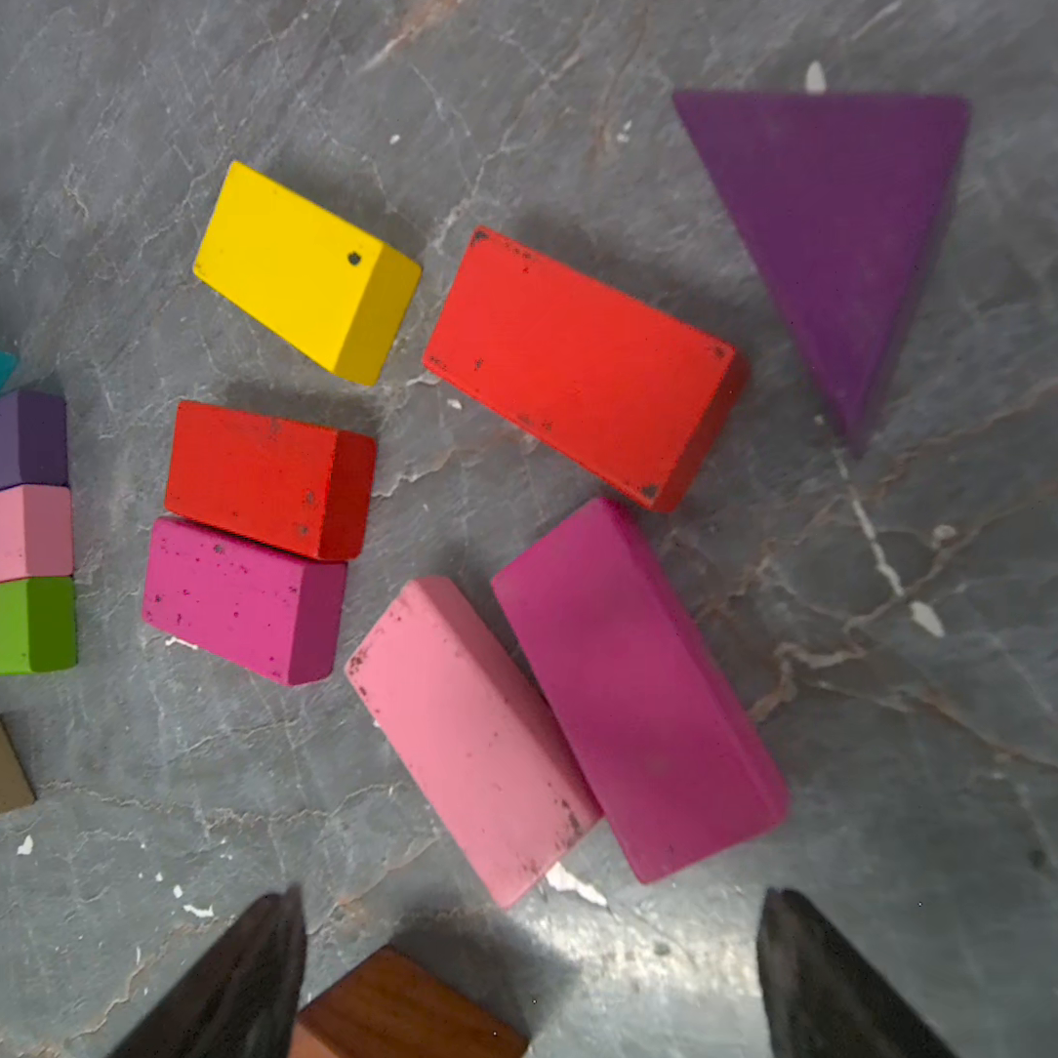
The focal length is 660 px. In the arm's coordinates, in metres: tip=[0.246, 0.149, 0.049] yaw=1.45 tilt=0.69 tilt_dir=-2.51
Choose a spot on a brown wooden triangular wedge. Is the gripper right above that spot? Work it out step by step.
Brown wooden triangular wedge: at (407, 1041)
Going straight down, the gripper lands at: (612, 851)
Gap right in the picture ≈ -0.044 m
Gap up in the picture ≈ -0.045 m
Picture right, in the arm's axes = (cos(yaw), sin(yaw)) = (cos(1.45), sin(1.45)) = (0.121, 0.993)
Picture up, in the arm's axes = (-sin(yaw), cos(yaw)) = (-0.993, 0.121)
Move = gap right × picture right + gap up × picture up = -0.044 × (0.121, 0.993) + (-0.045) × (-0.993, 0.121) = (0.039, -0.049) m
Target = tip + move = (0.246, 0.149) + (0.039, -0.049) = (0.285, 0.100) m
Distance to move = √(0.039² + (-0.049)²) = 0.063 m
Lined up (within 0.02 m)? 0.063 ≥ 0.02, so no
